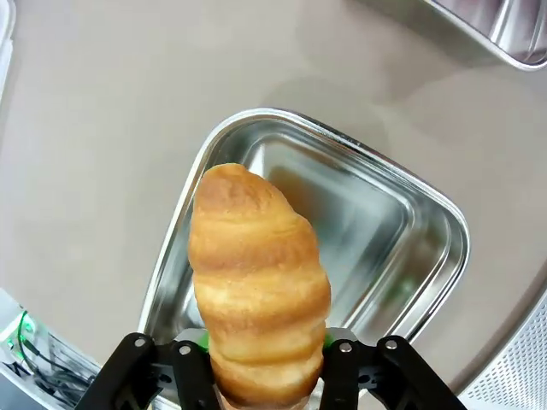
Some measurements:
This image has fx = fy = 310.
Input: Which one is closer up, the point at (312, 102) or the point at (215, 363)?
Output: Depth-wise, of the point at (312, 102) and the point at (215, 363), the nearer is the point at (215, 363).
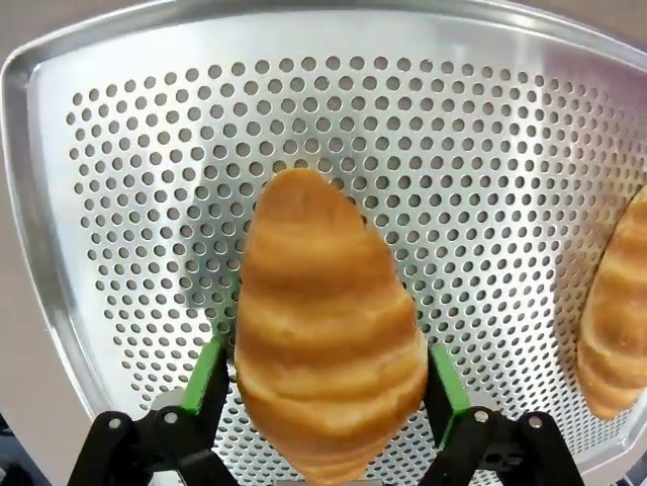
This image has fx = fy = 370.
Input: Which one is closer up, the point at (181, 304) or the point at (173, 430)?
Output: Depth-wise, of the point at (181, 304) and the point at (173, 430), the nearer is the point at (173, 430).
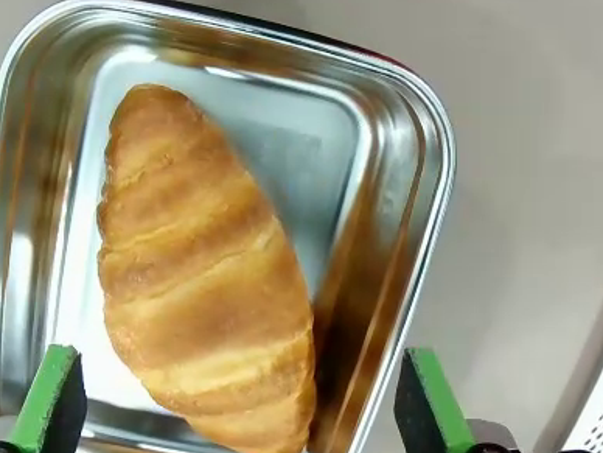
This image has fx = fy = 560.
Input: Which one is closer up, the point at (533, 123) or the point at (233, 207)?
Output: Depth-wise, of the point at (533, 123) and the point at (233, 207), the nearer is the point at (233, 207).
